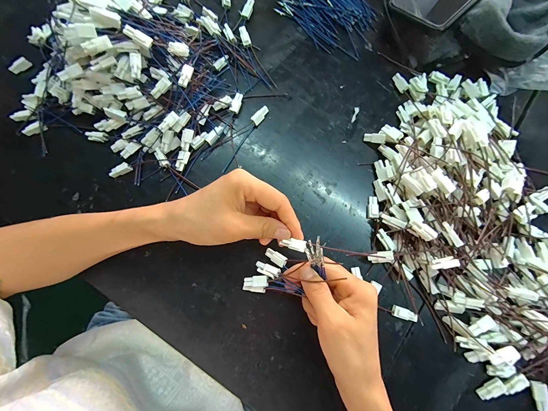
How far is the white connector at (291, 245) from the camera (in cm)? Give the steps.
Endpoints: (278, 241), (306, 248)
True size ≈ 2.6 cm
Size in pixels = sqrt((306 - 278)^2 + (248 - 241)^2) = 29 px
Focal length ≈ 250 px
Depth = focal length * true size / size in pixels = 250 * 2.6 / 29 = 22.4 cm
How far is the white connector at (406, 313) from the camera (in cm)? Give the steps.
Endpoints: (391, 310), (418, 318)
True size ≈ 2.9 cm
Size in pixels = sqrt((418 - 391)^2 + (318 - 310)^2) = 28 px
Depth = focal length * true size / size in pixels = 250 * 2.9 / 28 = 25.9 cm
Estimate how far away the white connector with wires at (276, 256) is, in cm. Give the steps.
Endpoints: (265, 251), (286, 264)
True size ≈ 2.6 cm
Size in pixels = sqrt((286 - 265)^2 + (264 - 251)^2) = 25 px
Depth = focal length * true size / size in pixels = 250 * 2.6 / 25 = 26.0 cm
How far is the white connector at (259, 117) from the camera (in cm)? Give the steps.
Endpoints: (267, 107), (253, 123)
True size ≈ 2.6 cm
Size in pixels = sqrt((267 - 253)^2 + (123 - 107)^2) = 21 px
Depth = focal length * true size / size in pixels = 250 * 2.6 / 21 = 31.0 cm
